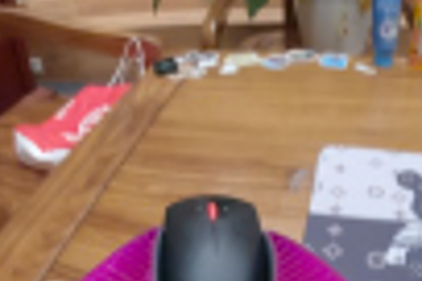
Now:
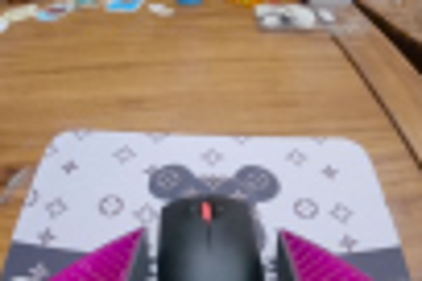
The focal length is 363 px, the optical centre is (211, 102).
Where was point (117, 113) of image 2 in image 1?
[361, 138]
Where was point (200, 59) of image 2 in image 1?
[406, 107]
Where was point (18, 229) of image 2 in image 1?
[313, 205]
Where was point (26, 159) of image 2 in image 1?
[303, 162]
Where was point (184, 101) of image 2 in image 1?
[403, 133]
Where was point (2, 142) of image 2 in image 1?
[276, 150]
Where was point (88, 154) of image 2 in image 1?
[351, 161]
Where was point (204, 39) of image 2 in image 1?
[404, 93]
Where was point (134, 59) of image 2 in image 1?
[359, 103]
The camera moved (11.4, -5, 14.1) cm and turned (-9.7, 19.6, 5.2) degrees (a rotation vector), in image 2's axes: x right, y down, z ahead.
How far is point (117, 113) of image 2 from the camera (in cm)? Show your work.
Match in image 1: (361, 138)
Lens distortion: too large to triangulate
Depth by eye: about 30.9 cm
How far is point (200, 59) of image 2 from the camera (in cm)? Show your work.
Match in image 1: (406, 107)
Lens distortion: too large to triangulate
Depth by eye: about 38.2 cm
